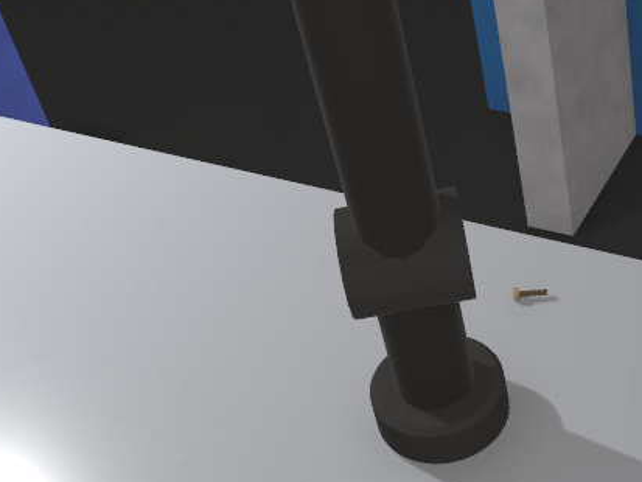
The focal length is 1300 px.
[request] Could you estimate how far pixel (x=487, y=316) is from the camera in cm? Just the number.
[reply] 92.7
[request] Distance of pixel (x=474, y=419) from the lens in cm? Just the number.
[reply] 81.7
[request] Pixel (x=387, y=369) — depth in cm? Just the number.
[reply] 86.2
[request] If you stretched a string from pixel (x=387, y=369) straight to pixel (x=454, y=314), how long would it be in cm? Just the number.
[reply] 9.1
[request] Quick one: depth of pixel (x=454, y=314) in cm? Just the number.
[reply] 78.9
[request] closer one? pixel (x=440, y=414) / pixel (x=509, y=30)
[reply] pixel (x=440, y=414)
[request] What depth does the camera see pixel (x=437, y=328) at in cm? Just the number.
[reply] 78.2
